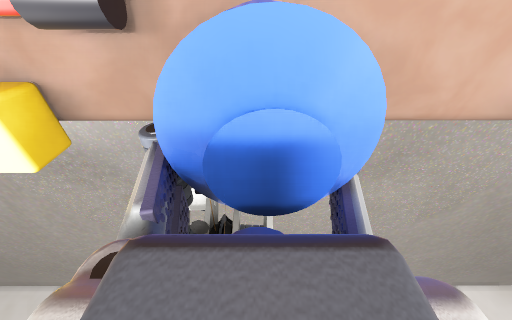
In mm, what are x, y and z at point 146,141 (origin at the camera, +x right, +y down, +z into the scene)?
(-44, -7, 86)

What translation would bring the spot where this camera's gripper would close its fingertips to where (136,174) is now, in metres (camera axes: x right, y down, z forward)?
(-0.729, 0.105, 1.161)

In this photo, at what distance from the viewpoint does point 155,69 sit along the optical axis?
0.161 metres

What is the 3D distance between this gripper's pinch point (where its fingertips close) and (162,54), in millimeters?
95

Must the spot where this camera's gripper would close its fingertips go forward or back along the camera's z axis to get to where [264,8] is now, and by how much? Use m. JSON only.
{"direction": "back", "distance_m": 0.086}

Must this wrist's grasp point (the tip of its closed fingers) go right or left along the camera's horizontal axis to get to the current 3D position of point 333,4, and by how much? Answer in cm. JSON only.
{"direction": "right", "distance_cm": 5.0}

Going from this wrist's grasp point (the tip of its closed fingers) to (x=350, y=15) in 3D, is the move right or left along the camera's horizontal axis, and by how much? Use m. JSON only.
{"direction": "right", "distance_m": 0.063}

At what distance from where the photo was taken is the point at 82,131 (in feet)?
3.639

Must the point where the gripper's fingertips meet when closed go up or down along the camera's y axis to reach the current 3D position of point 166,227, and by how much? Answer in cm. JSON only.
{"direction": "down", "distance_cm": 3.7}

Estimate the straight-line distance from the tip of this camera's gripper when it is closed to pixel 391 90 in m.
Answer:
0.123

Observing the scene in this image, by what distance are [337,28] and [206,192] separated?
6.2cm

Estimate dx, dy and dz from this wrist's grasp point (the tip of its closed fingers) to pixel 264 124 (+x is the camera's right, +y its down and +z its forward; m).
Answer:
(0.002, 0.009, -0.086)

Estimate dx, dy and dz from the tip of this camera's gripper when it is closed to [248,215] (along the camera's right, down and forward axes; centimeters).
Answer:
(-5.4, 41.8, 140.3)

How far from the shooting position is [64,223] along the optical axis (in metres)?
1.591

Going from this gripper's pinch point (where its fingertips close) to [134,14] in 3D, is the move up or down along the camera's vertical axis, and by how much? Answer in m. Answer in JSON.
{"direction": "up", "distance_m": 0.080}

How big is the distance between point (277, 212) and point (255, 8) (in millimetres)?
52

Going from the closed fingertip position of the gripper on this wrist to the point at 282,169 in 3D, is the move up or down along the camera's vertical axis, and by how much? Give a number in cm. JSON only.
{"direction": "down", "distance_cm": 1.9}

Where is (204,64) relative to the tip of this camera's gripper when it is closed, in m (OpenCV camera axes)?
(-0.012, -0.006, -0.082)

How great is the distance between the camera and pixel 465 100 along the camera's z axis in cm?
17.7

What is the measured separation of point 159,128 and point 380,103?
0.063m
